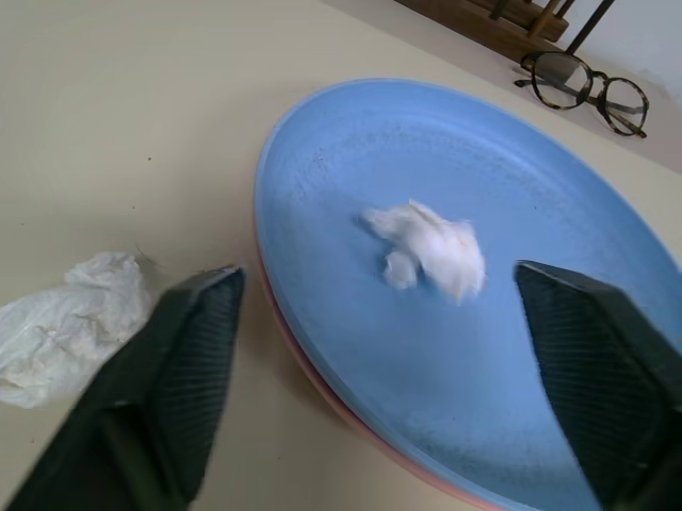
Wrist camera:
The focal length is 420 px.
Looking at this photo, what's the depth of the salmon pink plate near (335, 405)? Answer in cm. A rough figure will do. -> 11
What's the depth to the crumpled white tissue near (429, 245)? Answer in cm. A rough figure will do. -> 16
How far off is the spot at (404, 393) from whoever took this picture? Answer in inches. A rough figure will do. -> 5
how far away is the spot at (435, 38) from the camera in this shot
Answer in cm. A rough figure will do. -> 35
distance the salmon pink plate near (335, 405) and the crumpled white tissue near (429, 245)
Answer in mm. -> 79
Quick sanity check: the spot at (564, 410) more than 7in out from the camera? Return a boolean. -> false
